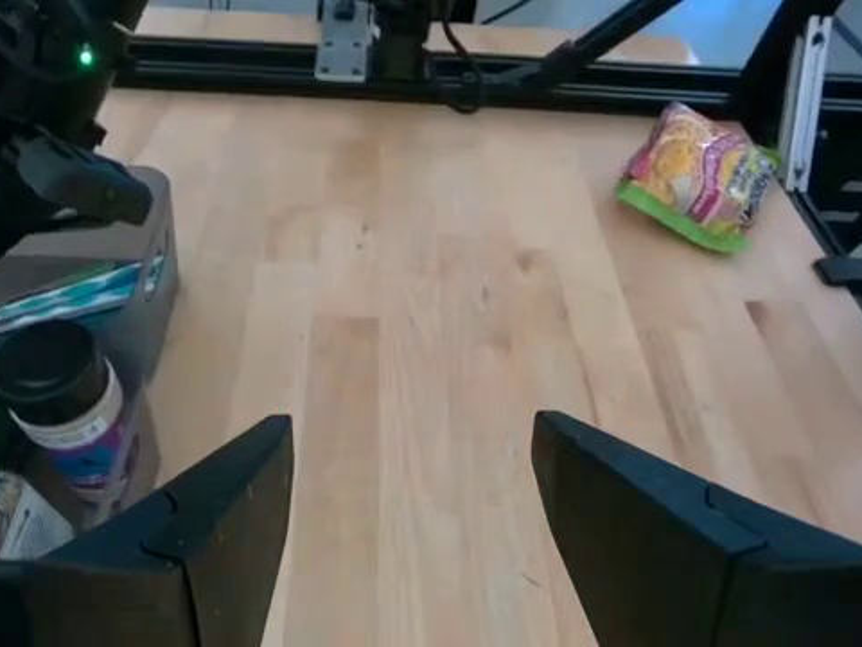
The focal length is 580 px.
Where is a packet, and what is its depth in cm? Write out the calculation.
Pixel: (699, 171)
Endpoints: (640, 149), (756, 207)
Apparent span = √((756 − 640)² + (207 − 149)²) = 130 px
Physical span ≈ 10.2 cm
Depth = focal length × physical span ÷ apparent span = 580 × 10.2 ÷ 130 = 45.5 cm
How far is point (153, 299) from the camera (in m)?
0.367
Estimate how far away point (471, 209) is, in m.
0.495
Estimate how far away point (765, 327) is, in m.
0.427
